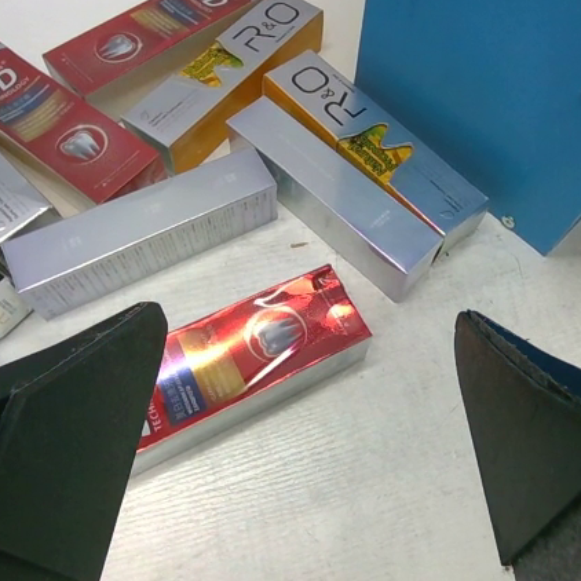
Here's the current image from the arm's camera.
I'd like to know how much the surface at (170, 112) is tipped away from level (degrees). 1
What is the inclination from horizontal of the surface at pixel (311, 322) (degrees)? 2
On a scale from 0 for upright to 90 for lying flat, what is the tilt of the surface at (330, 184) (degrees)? 89
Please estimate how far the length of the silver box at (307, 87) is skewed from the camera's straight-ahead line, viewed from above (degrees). 41
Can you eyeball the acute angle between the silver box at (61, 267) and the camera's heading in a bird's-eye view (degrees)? 61
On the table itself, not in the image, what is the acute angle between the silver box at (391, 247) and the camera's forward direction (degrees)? 45
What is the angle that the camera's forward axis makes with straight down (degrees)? 25
